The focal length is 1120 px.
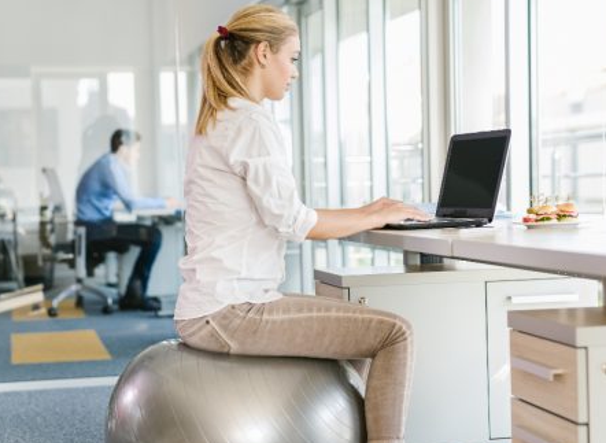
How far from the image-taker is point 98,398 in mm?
4948

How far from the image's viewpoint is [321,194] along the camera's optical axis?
6066 mm

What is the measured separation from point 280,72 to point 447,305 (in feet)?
3.26

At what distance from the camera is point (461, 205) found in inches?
133

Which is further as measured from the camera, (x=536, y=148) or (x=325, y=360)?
(x=536, y=148)

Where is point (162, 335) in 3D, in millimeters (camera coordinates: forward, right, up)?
(5478, -691, -560)

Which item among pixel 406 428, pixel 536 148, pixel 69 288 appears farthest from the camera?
pixel 69 288

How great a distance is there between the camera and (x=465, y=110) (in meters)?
4.67

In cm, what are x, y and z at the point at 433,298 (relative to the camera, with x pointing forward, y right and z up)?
(349, 41, -24)

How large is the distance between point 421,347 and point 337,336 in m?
0.73

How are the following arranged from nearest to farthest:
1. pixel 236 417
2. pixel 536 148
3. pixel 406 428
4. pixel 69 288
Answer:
pixel 236 417 → pixel 406 428 → pixel 536 148 → pixel 69 288

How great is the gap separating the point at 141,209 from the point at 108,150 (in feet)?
1.07

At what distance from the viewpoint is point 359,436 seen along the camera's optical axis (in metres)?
2.82

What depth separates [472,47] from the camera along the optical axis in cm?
460

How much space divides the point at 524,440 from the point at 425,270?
4.16ft

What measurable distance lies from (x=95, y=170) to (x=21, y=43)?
0.70 meters

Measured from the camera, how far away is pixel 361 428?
283cm

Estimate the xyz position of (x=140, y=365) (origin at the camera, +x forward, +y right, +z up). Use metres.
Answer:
(2.88, -0.42, -0.37)

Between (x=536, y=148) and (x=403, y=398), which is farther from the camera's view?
(x=536, y=148)

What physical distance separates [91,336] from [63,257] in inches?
16.8

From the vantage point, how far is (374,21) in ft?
17.6

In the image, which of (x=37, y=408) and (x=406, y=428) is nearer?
(x=406, y=428)

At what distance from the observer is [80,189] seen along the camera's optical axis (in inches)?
209
